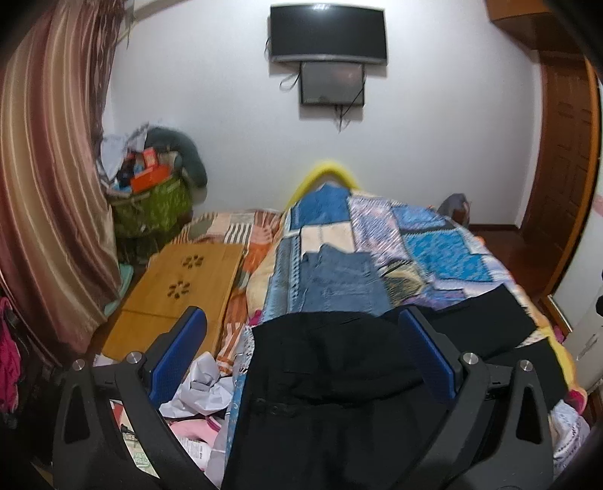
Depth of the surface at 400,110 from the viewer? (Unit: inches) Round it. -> 50 inches.
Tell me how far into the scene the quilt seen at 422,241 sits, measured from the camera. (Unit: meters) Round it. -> 0.68 meters or so.
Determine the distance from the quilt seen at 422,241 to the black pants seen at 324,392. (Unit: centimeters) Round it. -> 58 centimeters or so.
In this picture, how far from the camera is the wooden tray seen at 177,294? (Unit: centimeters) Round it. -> 58 centimeters, roughly.
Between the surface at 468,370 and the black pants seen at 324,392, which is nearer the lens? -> The surface at 468,370 is closer to the camera.
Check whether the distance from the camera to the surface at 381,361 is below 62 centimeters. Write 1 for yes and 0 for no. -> 1
